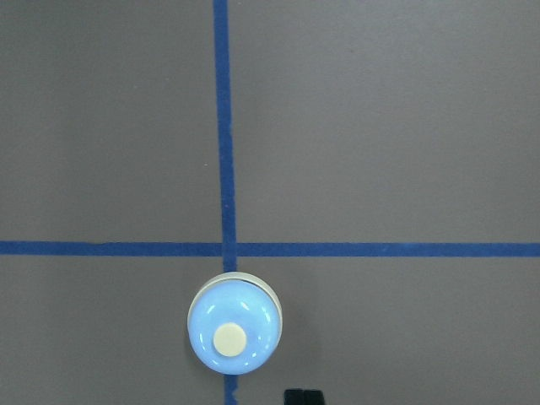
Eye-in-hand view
Operator: If I'm looking through this camera, how far away is the point at 143,53? Spell it out.
Robot: two hundred seventy-five millimetres
Operator: How far does the camera sit from the point at 366,18? Spell it out.
Robot: two hundred seventy-one millimetres
Operator: Does the point at 233,323 appear closer to the camera than the point at 214,247 in this picture? Return a boolean.
Robot: true
Operator: What's the range from the camera to the point at 439,364? Spell it out.
Robot: two hundred seventy-nine millimetres
